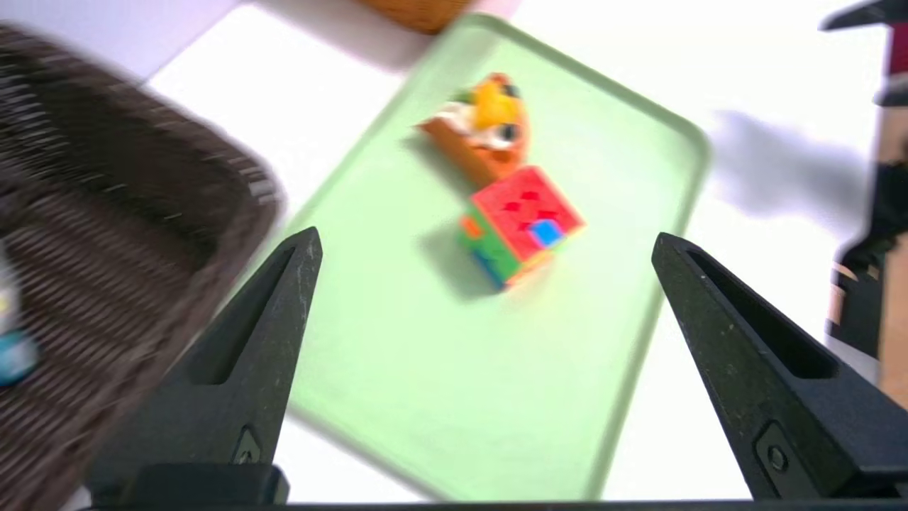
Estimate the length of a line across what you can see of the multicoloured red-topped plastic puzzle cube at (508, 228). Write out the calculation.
Real size: about 7.4 cm
Edges: (474, 256), (556, 191)
Apparent size = sqrt((556 - 474)^2 + (256 - 191)^2) = 105 px
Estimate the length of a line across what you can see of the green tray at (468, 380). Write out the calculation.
Real size: about 27.7 cm
Edges: (306, 206), (655, 319)
Apparent size = sqrt((655 - 306)^2 + (319 - 206)^2) = 367 px
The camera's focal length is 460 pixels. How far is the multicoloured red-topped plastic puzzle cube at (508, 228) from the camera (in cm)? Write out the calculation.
Depth = focal length * real size / apparent size = 460 * 7.4 / 105 = 32.4 cm
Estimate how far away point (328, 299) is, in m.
0.315
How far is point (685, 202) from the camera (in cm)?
40.1
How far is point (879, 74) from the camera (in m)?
0.522
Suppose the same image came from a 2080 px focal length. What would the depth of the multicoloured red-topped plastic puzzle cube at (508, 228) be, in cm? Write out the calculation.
Depth = focal length * real size / apparent size = 2080 * 7.4 / 105 = 146.6 cm
